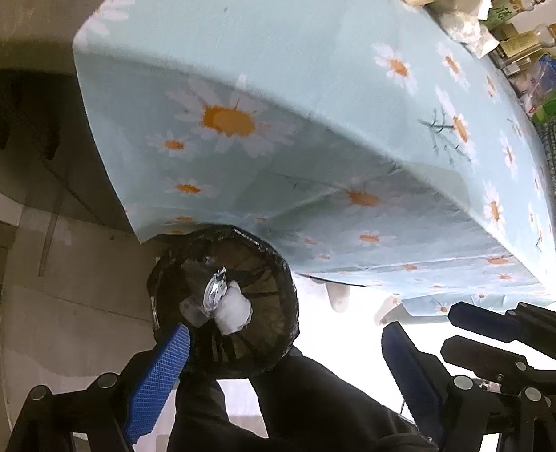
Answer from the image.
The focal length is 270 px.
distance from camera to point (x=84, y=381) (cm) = 66
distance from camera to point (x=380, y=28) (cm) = 15
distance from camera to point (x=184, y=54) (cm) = 9
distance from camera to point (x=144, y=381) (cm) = 7
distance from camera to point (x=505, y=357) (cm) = 10
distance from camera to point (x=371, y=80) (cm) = 13
